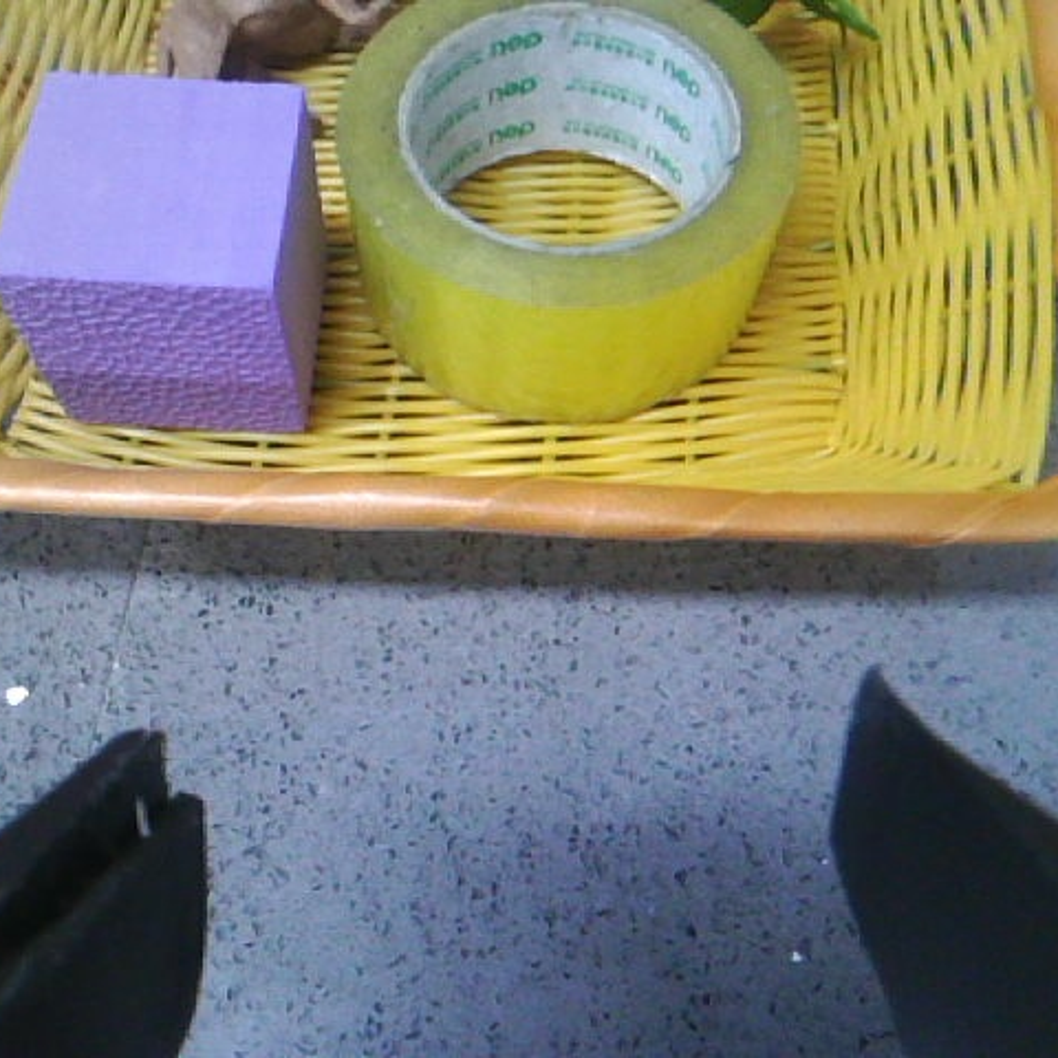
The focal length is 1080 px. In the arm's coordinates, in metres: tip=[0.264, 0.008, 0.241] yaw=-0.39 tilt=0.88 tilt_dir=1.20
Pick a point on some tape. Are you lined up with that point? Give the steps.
Tape: pixel (523, 329)
Going straight down, the gripper lands at: (540, 965)
Error right in the picture ≈ 0.002 m
Error up in the picture ≈ 0.126 m
Picture right, in the arm's axes = (cos(yaw), sin(yaw)) = (cos(-0.39), sin(-0.39)) = (0.925, -0.380)
Picture up, in the arm's axes = (-sin(yaw), cos(yaw)) = (0.380, 0.925)
Move = error right * picture right + error up * picture up = 0.002 * (0.925, -0.380) + 0.126 * (0.380, 0.925) = (0.050, 0.116) m
Target = tip + move = (0.264, 0.008) + (0.050, 0.116) = (0.314, 0.124) m
Length of the move = sqrt(0.050^2 + 0.116^2) = 0.126 m
Lined up (within 0.02 m)? 0.126 >= 0.02, so no
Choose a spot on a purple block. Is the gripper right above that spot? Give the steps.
Purple block: pixel (155, 265)
Going straight down, the gripper lands at: (540, 965)
Error right in the picture ≈ -0.074 m
Error up in the picture ≈ 0.127 m
Picture right, in the arm's axes = (cos(yaw), sin(yaw)) = (cos(-0.39), sin(-0.39)) = (0.925, -0.380)
Picture up, in the arm's axes = (-sin(yaw), cos(yaw)) = (0.380, 0.925)
Move = error right * picture right + error up * picture up = -0.074 * (0.925, -0.380) + 0.127 * (0.380, 0.925) = (-0.020, 0.146) m
Target = tip + move = (0.264, 0.008) + (-0.020, 0.146) = (0.244, 0.154) m
Length of the move = sqrt((-0.020)^2 + 0.146^2) = 0.147 m
Lined up (within 0.02 m)? 0.147 >= 0.02, so no
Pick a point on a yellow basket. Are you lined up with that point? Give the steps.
Yellow basket: pixel (876, 408)
Going straight down, the gripper lands at: (540, 965)
Error right in the picture ≈ 0.087 m
Error up in the picture ≈ 0.122 m
Picture right, in the arm's axes = (cos(yaw), sin(yaw)) = (cos(-0.39), sin(-0.39)) = (0.925, -0.380)
Picture up, in the arm's axes = (-sin(yaw), cos(yaw)) = (0.380, 0.925)
Move = error right * picture right + error up * picture up = 0.087 * (0.925, -0.380) + 0.122 * (0.380, 0.925) = (0.127, 0.080) m
Target = tip + move = (0.264, 0.008) + (0.127, 0.080) = (0.391, 0.088) m
Length of the move = sqrt(0.127^2 + 0.080^2) = 0.150 m
Lined up (within 0.02 m)? 0.150 >= 0.02, so no
